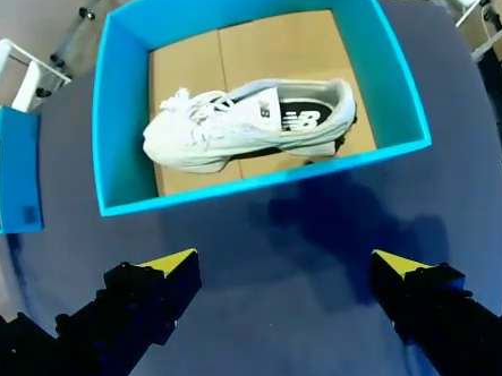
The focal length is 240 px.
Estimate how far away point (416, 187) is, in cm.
34.9
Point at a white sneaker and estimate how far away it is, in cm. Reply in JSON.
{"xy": [200, 131], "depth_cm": 25.6}
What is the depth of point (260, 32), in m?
0.366
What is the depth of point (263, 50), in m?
0.364
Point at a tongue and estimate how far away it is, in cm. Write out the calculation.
Location: (258, 109)
Edges: (236, 113), (279, 109)
Span in the image = sqrt((279 - 236)^2 + (113 - 109)^2) = 43 px
Real span: about 4.8 cm
Depth = focal length * real span / span in the image = 240 * 4.8 / 43 = 26.8 cm
